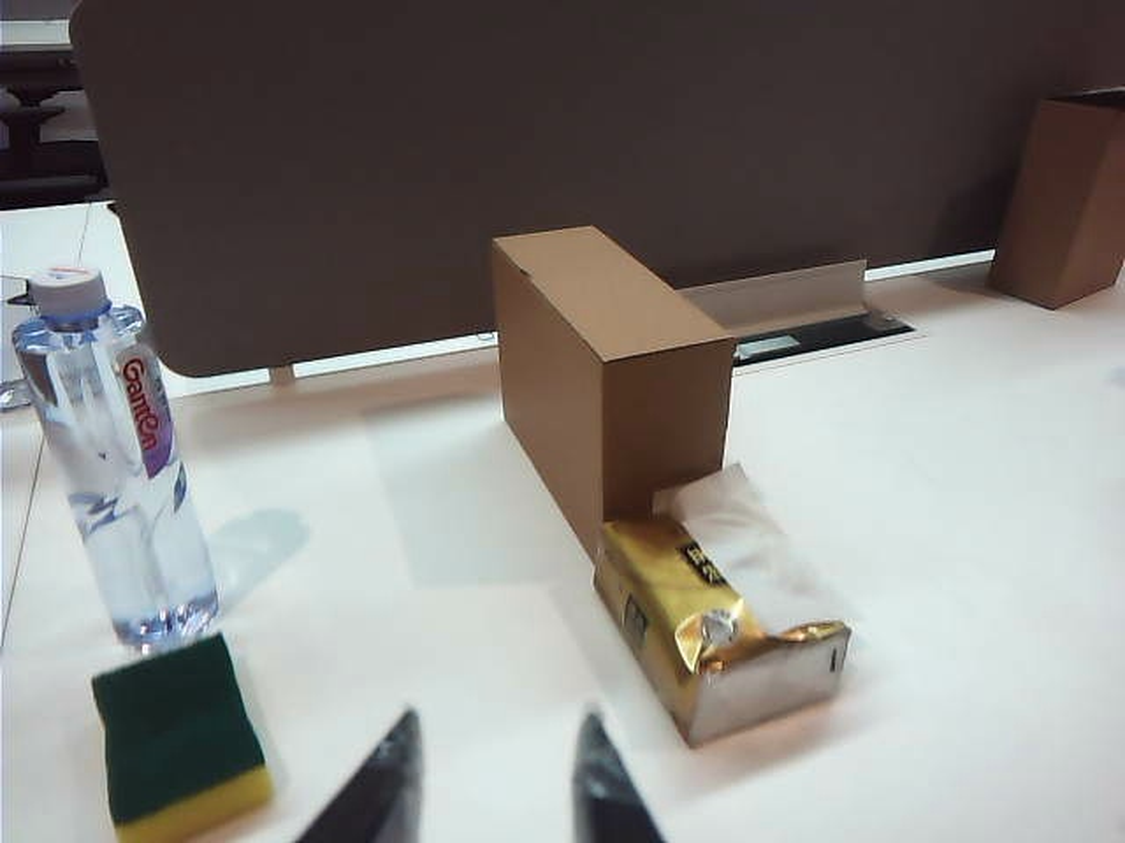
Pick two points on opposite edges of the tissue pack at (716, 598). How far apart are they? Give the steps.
True span ≈ 13.0 cm
Endpoints: (670, 519), (782, 711)
Apparent span = √((782 - 670)² + (711 - 519)²) = 222 px
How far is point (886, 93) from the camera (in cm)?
90.1
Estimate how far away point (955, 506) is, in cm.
64.0
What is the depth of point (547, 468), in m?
0.63
